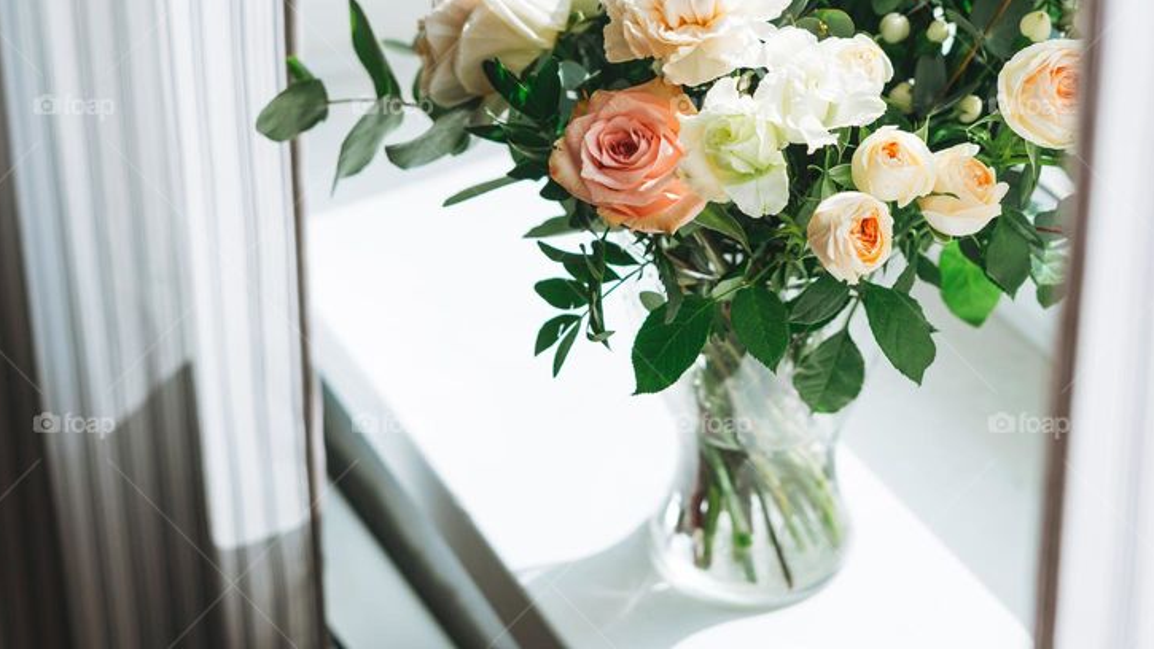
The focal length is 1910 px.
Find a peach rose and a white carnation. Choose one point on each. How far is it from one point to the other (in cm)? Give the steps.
Peach rose: at (629, 158), depth ~ 78.0 cm
White carnation: at (693, 3), depth ~ 77.6 cm
Gap across the image ~ 6.8 cm
Depth gap = 78.0 - 77.6 = 0.4 cm
Distance = sqrt(gap across the image**2 + depth gap**2) = sqrt(6.8**2 + 0.4**2) = 6.8 cm
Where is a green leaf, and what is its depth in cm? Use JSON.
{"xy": [371, 53], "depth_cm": 92.5}
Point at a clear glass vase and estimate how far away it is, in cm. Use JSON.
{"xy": [750, 487], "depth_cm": 102.2}
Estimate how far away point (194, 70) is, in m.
1.07
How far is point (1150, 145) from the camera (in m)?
0.60
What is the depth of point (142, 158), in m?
1.14
